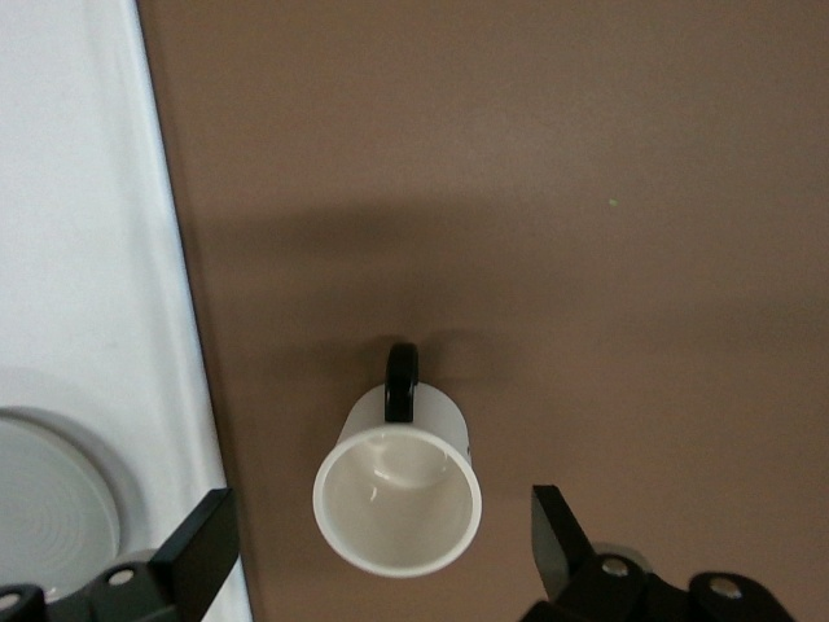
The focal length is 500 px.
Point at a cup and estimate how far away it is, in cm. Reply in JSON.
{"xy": [395, 486], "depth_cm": 36.3}
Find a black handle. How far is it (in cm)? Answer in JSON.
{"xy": [402, 368], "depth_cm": 29.9}
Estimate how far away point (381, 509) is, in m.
0.342
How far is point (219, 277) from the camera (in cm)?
34.0
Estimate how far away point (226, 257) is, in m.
0.336
